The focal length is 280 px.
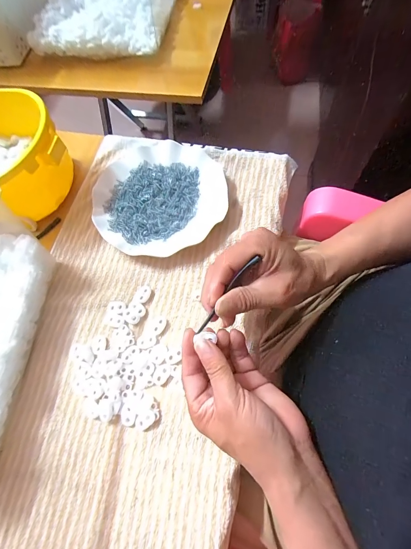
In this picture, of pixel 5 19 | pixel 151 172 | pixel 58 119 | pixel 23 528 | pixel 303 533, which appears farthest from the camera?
pixel 58 119

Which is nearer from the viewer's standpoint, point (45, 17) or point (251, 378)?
point (251, 378)

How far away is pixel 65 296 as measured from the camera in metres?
0.359

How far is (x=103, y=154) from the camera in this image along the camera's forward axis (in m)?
0.448

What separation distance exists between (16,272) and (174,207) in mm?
210

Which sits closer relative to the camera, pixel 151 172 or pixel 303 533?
pixel 303 533

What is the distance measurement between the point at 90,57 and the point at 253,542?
2.585ft

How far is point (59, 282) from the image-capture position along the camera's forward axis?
366 millimetres

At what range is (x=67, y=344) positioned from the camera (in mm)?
339

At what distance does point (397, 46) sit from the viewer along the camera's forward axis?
0.527 meters

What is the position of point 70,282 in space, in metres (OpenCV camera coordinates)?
(-0.178, 0.011, 0.366)

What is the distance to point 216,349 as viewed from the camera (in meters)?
0.256

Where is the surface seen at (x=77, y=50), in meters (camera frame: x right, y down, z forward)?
(-0.241, -0.421, 0.524)

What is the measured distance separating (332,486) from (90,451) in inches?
9.21

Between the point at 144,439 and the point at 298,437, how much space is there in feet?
0.517

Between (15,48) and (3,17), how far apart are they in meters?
0.045

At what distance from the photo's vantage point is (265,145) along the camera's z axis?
52.11 inches

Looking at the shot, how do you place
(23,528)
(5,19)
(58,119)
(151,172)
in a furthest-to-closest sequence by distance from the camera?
(58,119) > (5,19) > (151,172) > (23,528)

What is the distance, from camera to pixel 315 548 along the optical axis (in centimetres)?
20.2

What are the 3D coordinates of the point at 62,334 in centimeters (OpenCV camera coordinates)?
(-17.6, 7.4, 34.4)

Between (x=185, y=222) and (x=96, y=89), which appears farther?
(x=96, y=89)

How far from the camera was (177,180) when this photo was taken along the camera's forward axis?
1.300ft

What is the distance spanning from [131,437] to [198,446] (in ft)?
0.234
